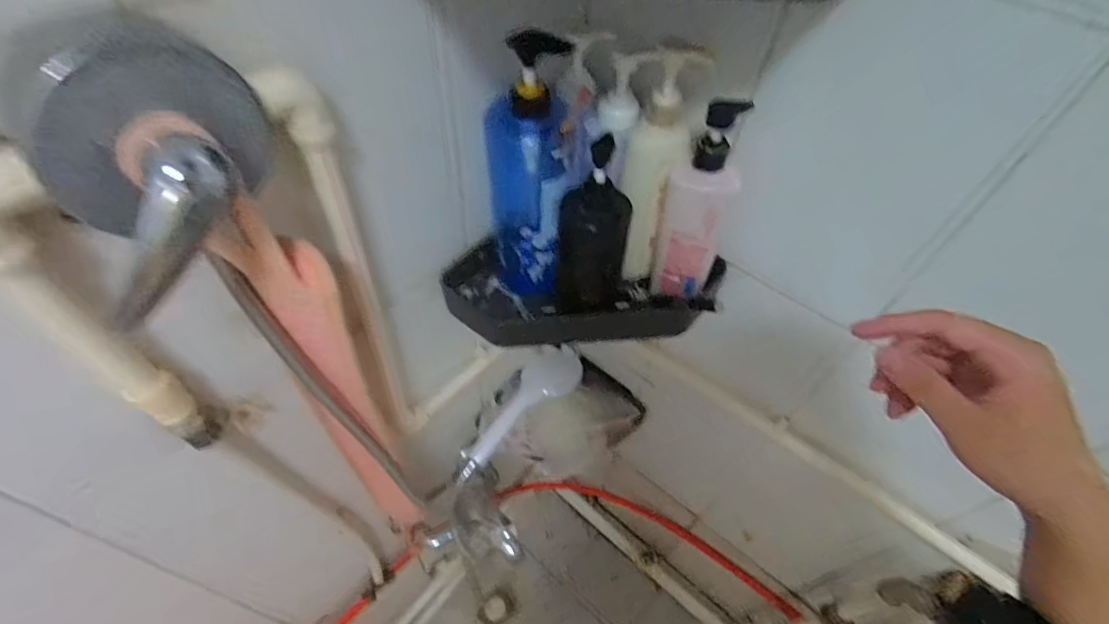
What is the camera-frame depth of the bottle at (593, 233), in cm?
51.4
